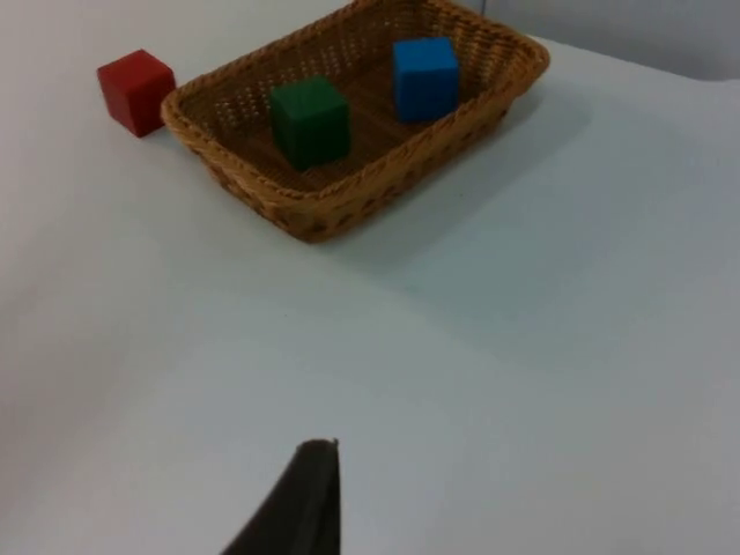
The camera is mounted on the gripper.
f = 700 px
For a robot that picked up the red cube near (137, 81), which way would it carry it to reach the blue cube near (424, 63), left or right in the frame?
Right
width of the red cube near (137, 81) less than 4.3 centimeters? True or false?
False
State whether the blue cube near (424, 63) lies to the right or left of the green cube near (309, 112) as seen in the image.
Right
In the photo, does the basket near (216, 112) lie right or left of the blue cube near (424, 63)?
Left
